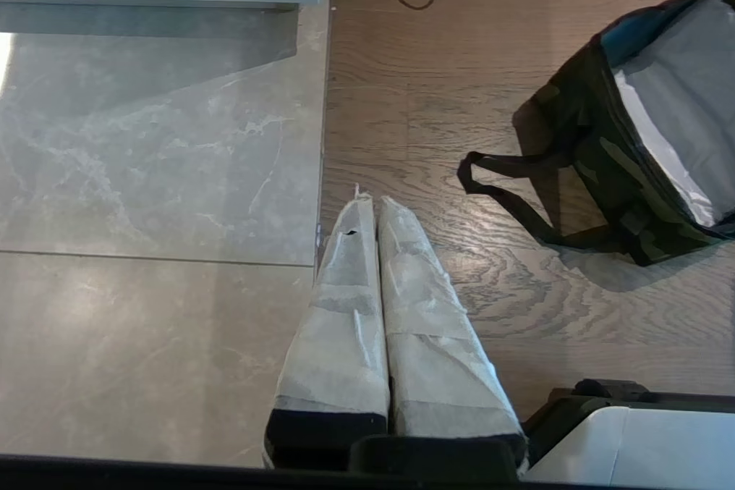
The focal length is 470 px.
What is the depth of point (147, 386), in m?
0.63
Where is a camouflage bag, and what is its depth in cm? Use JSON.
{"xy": [665, 103], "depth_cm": 70.1}
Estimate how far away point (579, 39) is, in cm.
74.9
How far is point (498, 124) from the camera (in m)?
0.72
